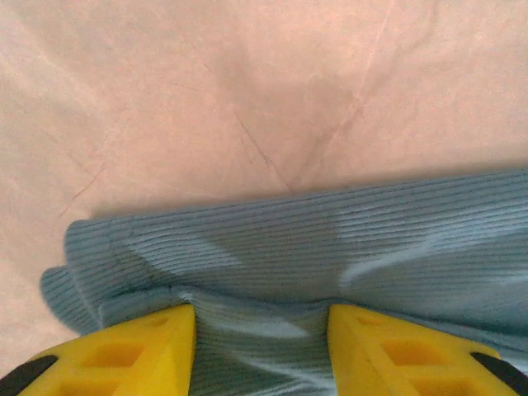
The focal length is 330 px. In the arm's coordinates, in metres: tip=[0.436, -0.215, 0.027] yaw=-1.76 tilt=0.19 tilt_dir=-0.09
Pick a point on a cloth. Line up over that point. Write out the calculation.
Cloth: pixel (430, 253)
Spot straight below the gripper: (262, 321)
Error right in the picture ≈ 0.045 m
Error up in the picture ≈ 0.021 m
Picture right, in the arm's axes = (cos(yaw), sin(yaw)) = (cos(-1.76), sin(-1.76)) = (-0.188, -0.982)
Picture up, in the arm's axes = (-sin(yaw), cos(yaw)) = (0.982, -0.188)
Move = error right × picture right + error up × picture up = 0.045 × (-0.188, -0.982) + 0.021 × (0.982, -0.188) = (0.012, -0.048) m
Target = tip + move = (0.436, -0.215) + (0.012, -0.048) = (0.448, -0.263) m
Distance to move = √(0.012² + (-0.048)²) = 0.049 m
Lined up already (within 0.02 m)? 0.049 ≥ 0.02, so no
